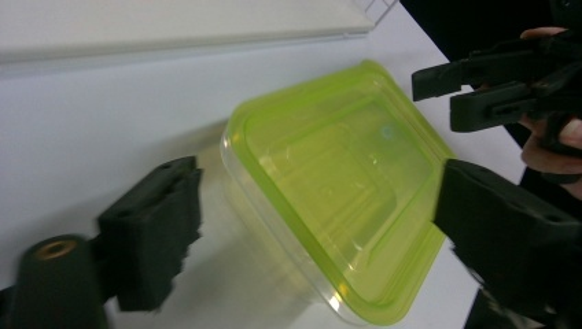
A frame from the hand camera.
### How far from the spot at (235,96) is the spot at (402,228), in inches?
Estimated: 6.0 inches.

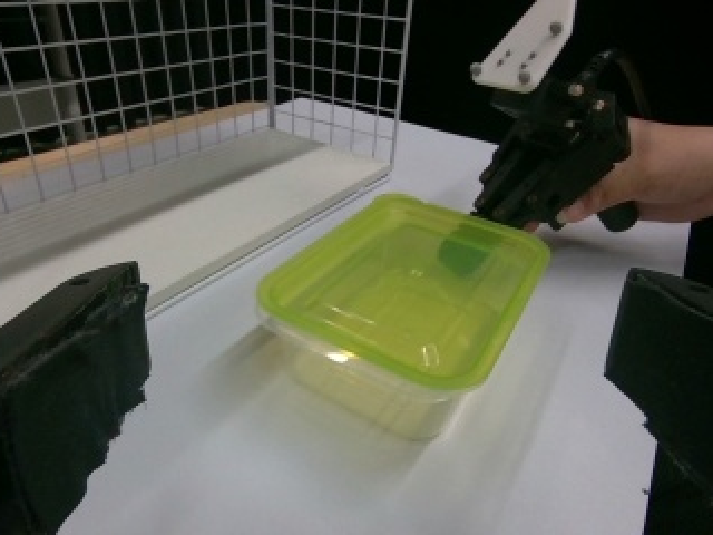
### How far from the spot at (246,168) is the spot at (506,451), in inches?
Estimated: 12.7 inches.

